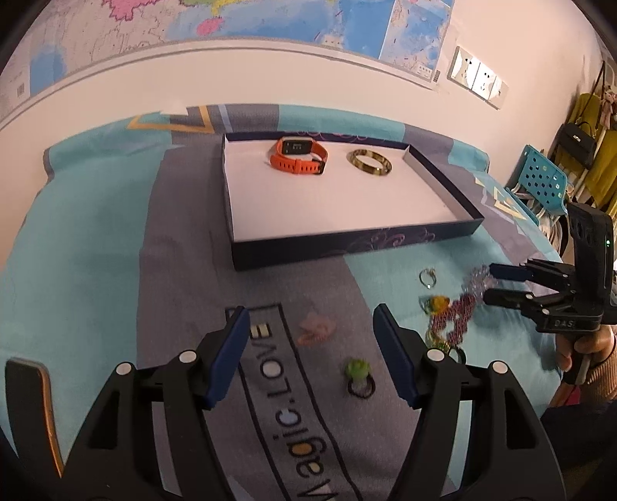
Of the surface at [417, 100] and the surface at [172, 293], the shallower in depth is the surface at [172, 293].
The surface at [417, 100] and the surface at [442, 345] sit about 45.4 cm from each other.
In the comparison between the surface at [116, 300] and the surface at [234, 152], the closer to the camera is the surface at [116, 300].
Of the surface at [442, 345] and the surface at [304, 46], the one in front from the camera's view is the surface at [442, 345].
The surface at [294, 323] lies at roughly 15.1 cm from the camera.
